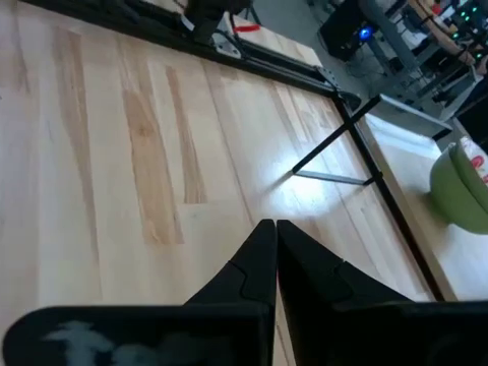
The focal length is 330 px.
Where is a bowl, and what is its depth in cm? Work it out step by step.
Location: (460, 207)
Endpoints: (437, 160), (481, 233)
Apparent size = √((481 − 437)² + (233 − 160)²) = 85 px
Actual size ≈ 9.1 cm
Depth = focal length × actual size / apparent size = 330 × 9.1 / 85 = 35.3 cm
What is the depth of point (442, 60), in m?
3.12
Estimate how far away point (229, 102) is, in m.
0.54
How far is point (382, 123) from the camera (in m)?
0.46
